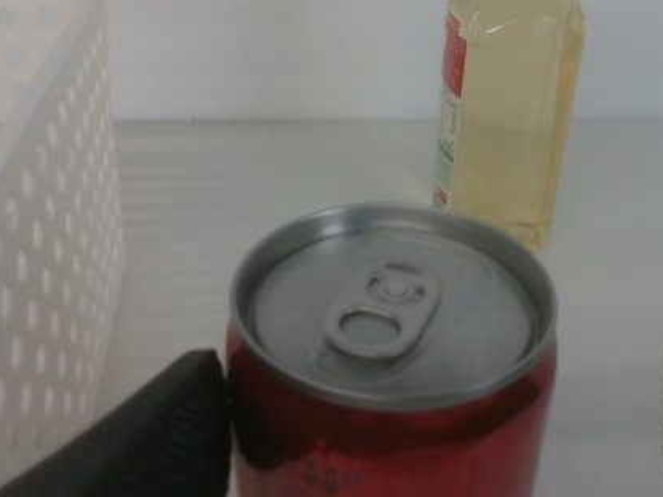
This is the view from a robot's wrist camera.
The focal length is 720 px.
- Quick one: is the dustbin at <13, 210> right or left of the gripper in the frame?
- left
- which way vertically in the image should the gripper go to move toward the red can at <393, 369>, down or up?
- up
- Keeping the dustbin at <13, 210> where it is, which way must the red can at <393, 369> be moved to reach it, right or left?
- left
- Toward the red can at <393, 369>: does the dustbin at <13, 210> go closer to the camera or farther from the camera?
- closer
